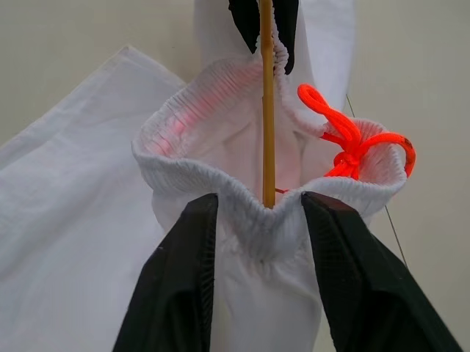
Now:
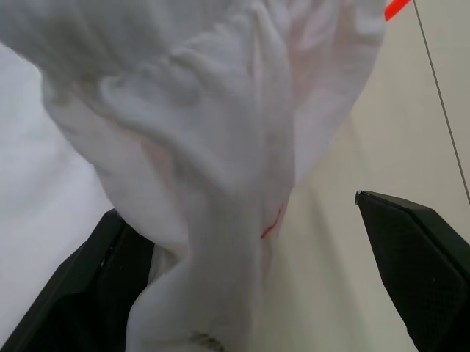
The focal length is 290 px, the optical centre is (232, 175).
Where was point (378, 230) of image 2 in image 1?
on the gripper
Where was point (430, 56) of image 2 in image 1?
[390, 220]
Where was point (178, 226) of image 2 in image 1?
out of view
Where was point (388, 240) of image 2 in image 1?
on the gripper
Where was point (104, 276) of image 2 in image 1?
on the gripper
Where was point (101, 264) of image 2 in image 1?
on the gripper
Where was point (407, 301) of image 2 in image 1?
on the gripper
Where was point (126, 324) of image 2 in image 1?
out of view
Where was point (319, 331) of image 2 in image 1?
out of view
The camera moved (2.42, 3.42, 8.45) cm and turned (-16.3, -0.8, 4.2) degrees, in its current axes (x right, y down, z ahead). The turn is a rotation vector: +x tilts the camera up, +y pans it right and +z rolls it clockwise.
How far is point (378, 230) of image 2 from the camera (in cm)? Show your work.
Same point in image 1: it moves with the camera, so can't triangulate
Depth ≈ 8.9 cm
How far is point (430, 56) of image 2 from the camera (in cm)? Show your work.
Same point in image 1: (390, 220)
Lens distortion: small
Without the rotation = (390, 220) rotated by (16.3, 0.8, -4.2) degrees = (396, 125)
Disparity in y = 125 - 56 = 69 px
Pixels from centre = 125 - 175 = -50 px
Depth = (focal length * move down - pixels from centre * move ahead) / disparity = (290 * 3.42 - (-50) * 8.45) / 69 = (991.8 - (-422.5)) / 69 = 1414.3 / 69 = 20.5 cm
